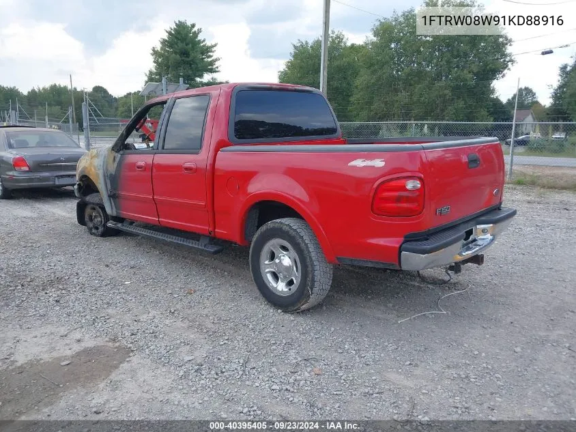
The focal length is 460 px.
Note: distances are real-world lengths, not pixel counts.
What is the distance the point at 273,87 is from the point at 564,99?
151 feet

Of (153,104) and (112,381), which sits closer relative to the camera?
(112,381)

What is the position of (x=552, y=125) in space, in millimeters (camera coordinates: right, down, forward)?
(8954, -3050, 15577)

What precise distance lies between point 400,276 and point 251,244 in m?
1.69

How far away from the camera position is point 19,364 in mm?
3217

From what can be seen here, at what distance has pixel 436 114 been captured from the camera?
37.1 meters

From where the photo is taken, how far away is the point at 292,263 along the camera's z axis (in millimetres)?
3863

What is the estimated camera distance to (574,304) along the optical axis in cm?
413

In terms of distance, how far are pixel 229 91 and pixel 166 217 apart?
1.59 meters

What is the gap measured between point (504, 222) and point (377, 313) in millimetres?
1375

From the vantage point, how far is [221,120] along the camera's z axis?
437cm

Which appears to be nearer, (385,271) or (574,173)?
(385,271)

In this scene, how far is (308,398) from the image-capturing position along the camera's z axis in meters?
2.80

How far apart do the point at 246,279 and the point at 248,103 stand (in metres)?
1.81

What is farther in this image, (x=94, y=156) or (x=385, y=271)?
(x=94, y=156)

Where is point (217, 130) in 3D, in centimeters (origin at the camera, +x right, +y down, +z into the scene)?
(-67, -82, 438)

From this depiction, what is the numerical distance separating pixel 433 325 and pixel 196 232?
245cm

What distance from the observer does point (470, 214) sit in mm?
3780

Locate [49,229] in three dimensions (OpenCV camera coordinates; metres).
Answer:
(-3.71, 0.21, 7.15)

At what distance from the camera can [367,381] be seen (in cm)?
297

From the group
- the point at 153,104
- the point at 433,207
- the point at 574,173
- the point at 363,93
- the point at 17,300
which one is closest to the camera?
the point at 433,207

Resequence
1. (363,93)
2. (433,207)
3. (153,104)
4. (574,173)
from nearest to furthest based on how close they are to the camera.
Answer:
1. (433,207)
2. (153,104)
3. (574,173)
4. (363,93)

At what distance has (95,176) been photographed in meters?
6.05
